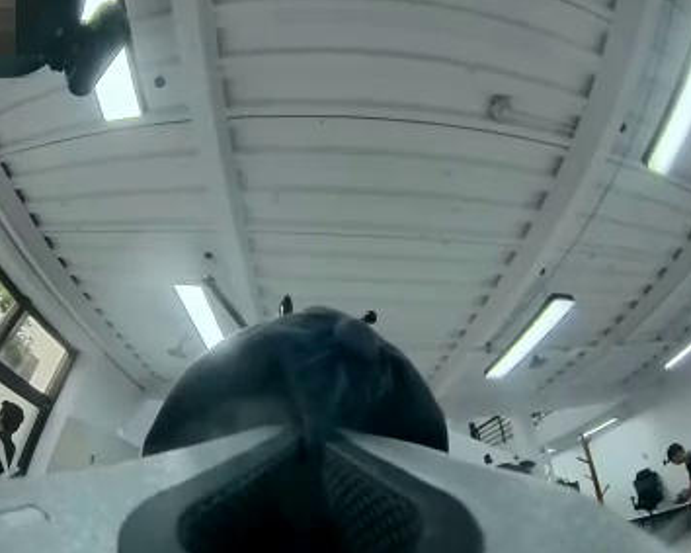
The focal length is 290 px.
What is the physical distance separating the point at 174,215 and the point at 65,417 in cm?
246.6

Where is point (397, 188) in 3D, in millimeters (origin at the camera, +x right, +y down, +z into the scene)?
(293, -490, 1613)

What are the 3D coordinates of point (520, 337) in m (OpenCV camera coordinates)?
(1.346, 0.456, 2.095)

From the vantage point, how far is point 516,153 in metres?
1.443

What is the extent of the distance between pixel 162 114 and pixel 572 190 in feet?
7.287

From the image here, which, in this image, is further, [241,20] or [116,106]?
[241,20]

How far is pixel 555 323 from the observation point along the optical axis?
193.4 cm

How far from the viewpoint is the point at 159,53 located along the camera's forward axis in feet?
3.352

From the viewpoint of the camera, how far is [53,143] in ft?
4.002

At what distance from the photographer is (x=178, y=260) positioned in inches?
77.34

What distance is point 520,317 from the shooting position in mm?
2446

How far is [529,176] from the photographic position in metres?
1.538

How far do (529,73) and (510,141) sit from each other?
1.178 ft

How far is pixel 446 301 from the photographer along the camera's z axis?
232.6cm

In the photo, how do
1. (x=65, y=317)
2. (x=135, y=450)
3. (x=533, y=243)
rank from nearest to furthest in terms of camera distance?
1. (x=533, y=243)
2. (x=65, y=317)
3. (x=135, y=450)

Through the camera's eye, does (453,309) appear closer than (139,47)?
No

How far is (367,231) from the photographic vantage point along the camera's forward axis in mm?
1828

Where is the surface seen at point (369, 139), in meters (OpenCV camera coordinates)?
(0.131, -0.685, 1.408)

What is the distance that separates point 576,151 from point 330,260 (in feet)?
5.329

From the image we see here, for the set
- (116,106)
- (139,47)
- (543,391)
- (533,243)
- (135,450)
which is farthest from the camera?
(543,391)

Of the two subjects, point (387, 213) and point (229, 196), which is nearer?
point (229, 196)

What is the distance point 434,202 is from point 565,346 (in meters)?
2.509

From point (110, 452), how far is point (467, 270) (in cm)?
362.9
